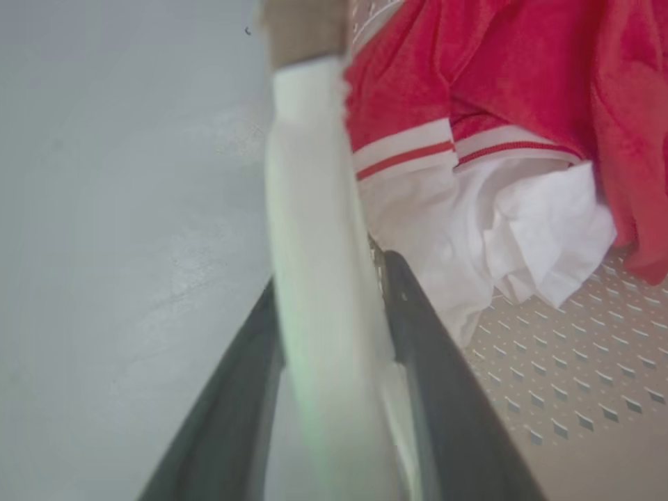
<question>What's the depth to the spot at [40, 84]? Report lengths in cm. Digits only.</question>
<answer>18.7</answer>
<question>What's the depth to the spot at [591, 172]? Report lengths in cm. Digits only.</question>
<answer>14.1</answer>
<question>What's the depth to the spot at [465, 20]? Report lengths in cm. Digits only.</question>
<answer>13.8</answer>
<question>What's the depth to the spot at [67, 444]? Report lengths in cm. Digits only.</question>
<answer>25.8</answer>
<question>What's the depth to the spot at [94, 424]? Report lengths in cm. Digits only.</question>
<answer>25.1</answer>
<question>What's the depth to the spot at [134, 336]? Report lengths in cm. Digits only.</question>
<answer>22.5</answer>
